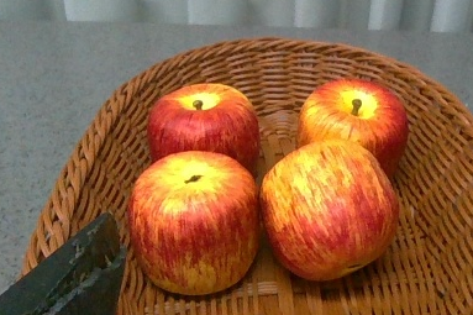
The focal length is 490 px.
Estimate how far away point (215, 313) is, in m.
0.246
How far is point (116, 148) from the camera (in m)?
0.304
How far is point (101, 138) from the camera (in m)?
0.289
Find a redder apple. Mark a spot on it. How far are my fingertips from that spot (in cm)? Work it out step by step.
Where the fingertips would meet: at (315, 221), depth ≈ 10.2 cm
Redder apple: at (194, 201), depth ≈ 22.9 cm
Forward = object depth - fingertip depth = 22.9 - 10.2 = 12.7 cm
Right of the fingertips ≈ -4.5 cm
Down from the fingertips ≈ 1.8 cm
Total distance = √(forward² + right² + down²) = √(12.7² + (-4.5)² + 1.8²) = 13.6 cm
